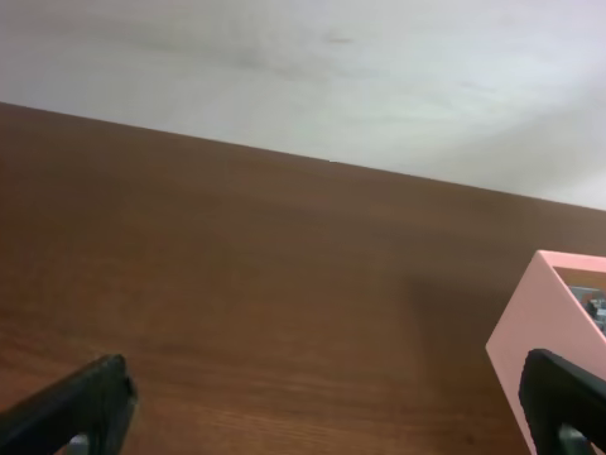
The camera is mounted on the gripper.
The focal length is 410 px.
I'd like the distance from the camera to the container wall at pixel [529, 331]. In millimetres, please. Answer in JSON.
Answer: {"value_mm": 278}
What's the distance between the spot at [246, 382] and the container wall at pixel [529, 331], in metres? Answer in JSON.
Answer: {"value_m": 0.202}
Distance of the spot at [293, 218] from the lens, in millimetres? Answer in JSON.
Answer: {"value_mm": 477}
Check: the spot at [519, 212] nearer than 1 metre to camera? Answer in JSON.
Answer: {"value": true}
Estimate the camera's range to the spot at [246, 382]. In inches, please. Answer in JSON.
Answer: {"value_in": 11.3}
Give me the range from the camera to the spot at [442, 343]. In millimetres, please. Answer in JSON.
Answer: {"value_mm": 336}
